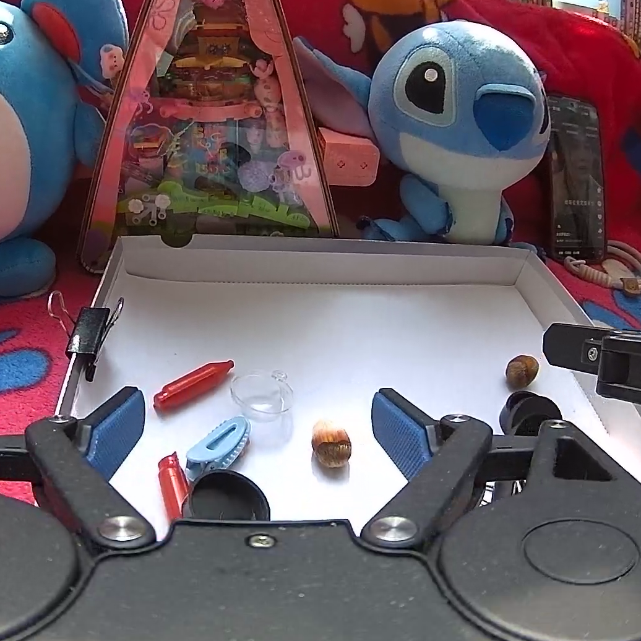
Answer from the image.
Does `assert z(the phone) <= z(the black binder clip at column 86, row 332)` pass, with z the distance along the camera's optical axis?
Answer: No
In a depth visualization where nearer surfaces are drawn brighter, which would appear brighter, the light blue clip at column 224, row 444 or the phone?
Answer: The light blue clip
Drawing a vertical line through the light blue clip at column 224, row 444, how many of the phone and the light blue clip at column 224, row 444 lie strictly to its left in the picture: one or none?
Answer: None
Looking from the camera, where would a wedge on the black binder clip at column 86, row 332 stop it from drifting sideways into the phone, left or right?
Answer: Right
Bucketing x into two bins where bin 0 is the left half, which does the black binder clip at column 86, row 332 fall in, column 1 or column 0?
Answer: Column 0
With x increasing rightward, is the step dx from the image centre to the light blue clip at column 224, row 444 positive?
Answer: No
